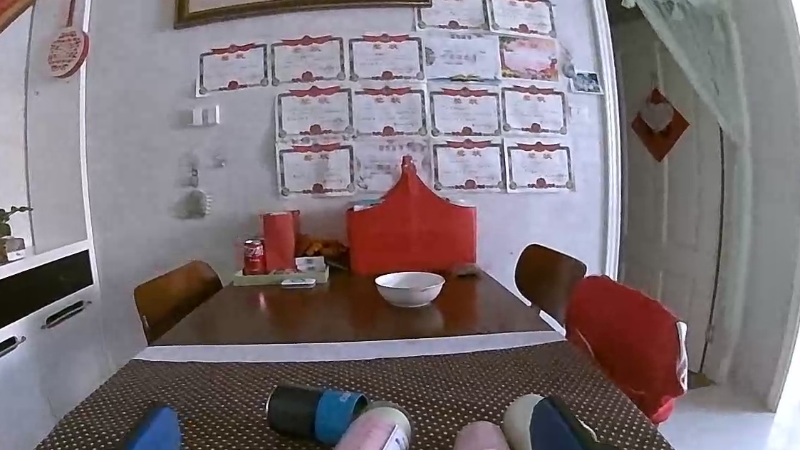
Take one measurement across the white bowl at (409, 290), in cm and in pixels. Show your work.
Actual span ≈ 15.1 cm
Edge pixels: (377, 289), (441, 289)
Apparent span = 441 - 377 = 64 px
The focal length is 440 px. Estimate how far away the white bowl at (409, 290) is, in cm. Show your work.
Depth = focal length * actual span / apparent span = 440 * 15.1 / 64 = 103.8 cm
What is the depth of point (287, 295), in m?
1.201
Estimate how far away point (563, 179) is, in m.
1.526
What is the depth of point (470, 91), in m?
1.467
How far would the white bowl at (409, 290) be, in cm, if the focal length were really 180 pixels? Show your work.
Depth = focal length * actual span / apparent span = 180 * 15.1 / 64 = 42.5 cm
